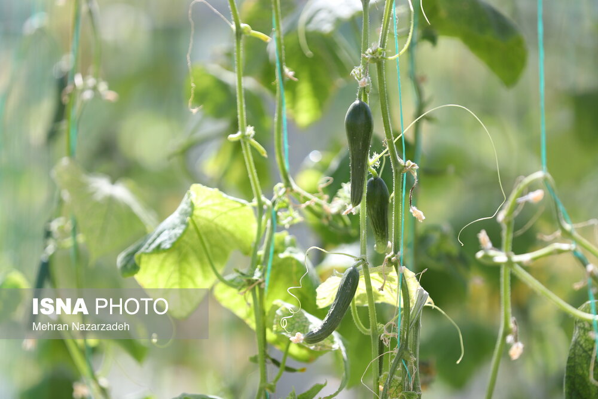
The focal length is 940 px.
Input: Along its longest axis, how long is the dark green cucumber located at (359, 145)? Roughly is fine. Don't use digits.
Output: Eleven centimetres.
Input: Before the grasp: does the thick green stem located at (372, 325) fit within a 2 centimetres grip aperture? True or false?
Output: True.
